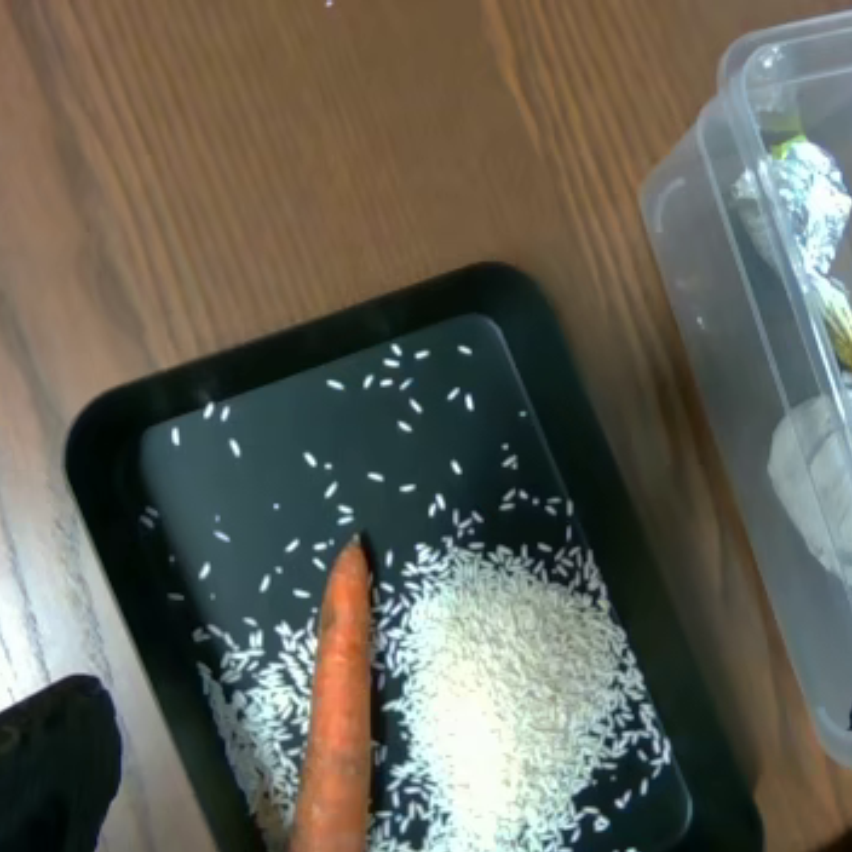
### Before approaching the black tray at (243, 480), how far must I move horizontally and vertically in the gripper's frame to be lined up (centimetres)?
left 9.3, then down 7.9

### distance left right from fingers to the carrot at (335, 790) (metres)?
left 0.053

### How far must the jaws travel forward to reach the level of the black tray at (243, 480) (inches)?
7.8

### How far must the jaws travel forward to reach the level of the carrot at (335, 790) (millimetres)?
128

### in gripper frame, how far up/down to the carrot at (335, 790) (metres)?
down 0.169

